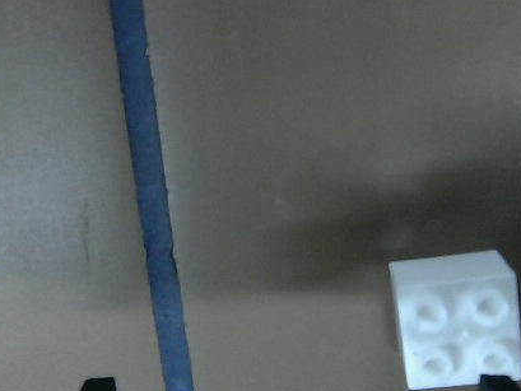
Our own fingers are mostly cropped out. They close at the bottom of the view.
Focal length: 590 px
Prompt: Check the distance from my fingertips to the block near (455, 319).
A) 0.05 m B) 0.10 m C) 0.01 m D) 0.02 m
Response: A

